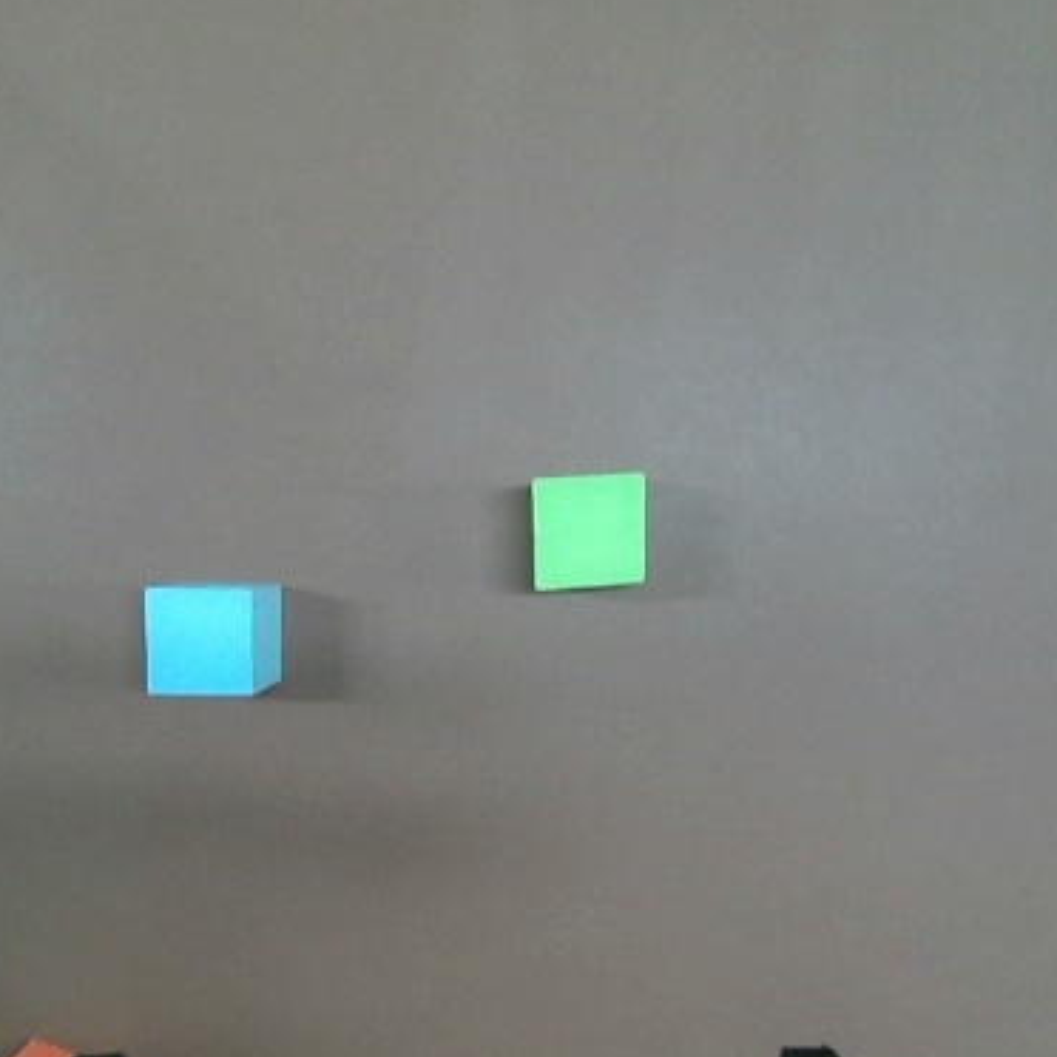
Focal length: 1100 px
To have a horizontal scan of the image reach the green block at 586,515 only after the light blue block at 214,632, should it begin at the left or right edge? left
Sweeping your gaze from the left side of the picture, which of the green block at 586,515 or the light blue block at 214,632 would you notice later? the green block
